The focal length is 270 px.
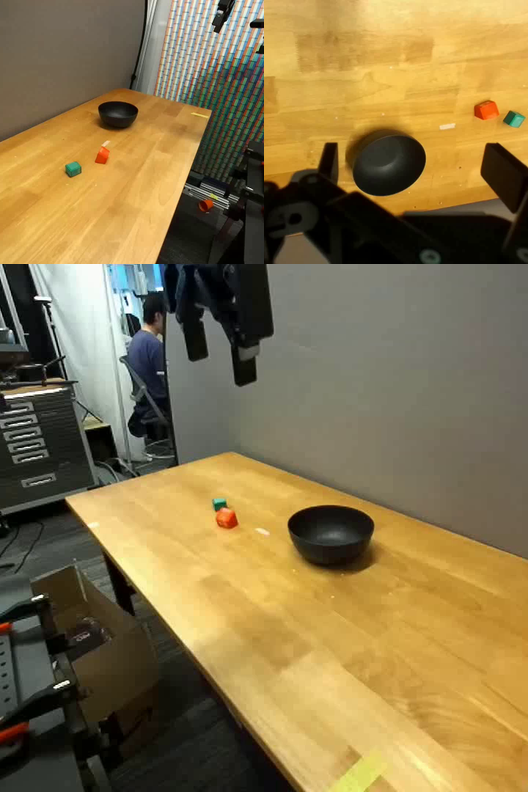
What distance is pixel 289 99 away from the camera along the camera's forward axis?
505 millimetres

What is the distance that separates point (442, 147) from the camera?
68.7cm

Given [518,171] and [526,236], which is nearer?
[526,236]

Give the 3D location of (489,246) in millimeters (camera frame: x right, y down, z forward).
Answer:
(28, 34, 85)

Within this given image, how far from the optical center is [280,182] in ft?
1.927

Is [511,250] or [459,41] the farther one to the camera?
[459,41]

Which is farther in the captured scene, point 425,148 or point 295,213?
point 425,148

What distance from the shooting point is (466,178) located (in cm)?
77.3

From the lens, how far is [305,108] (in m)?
0.525

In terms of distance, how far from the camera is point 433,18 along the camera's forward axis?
20.72 inches

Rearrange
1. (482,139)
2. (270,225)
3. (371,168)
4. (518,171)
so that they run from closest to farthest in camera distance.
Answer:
(270,225) < (518,171) < (371,168) < (482,139)

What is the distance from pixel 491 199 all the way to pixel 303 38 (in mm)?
714

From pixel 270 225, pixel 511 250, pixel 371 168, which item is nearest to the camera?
pixel 511 250

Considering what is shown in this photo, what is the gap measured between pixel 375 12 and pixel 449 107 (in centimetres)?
27.1

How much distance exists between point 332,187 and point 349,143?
0.497m

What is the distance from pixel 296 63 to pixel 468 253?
1.561ft

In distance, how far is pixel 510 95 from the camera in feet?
2.201

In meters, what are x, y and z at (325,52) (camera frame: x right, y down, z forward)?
(-0.132, -0.148, 0.488)

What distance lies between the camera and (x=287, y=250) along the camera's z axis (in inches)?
26.94

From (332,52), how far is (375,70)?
93 millimetres

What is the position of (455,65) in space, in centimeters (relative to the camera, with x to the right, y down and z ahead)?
(12.4, -14.2, 59.1)

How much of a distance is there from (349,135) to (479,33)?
343 millimetres

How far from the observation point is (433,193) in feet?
2.500
